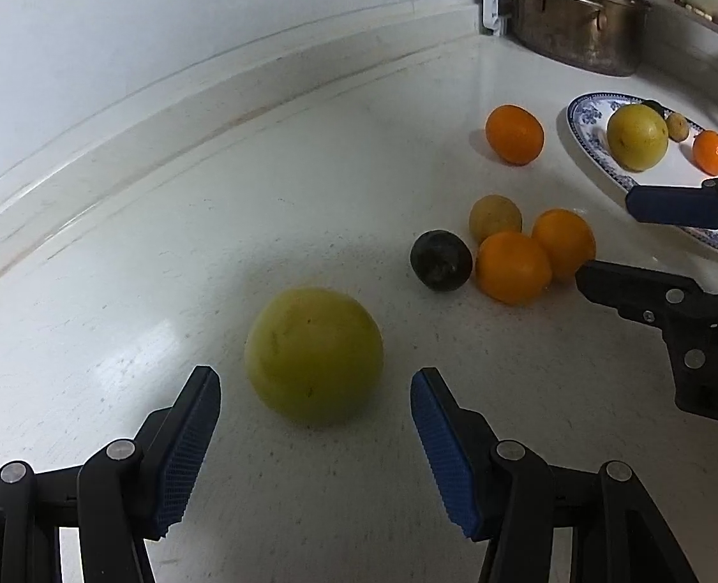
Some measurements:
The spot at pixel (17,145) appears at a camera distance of 18.2 cm.
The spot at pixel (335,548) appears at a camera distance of 11.2 cm.
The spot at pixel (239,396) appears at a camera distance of 15.0 cm.
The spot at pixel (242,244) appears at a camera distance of 20.4 cm.
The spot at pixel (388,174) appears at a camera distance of 23.5 cm.
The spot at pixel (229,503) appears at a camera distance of 12.2 cm.
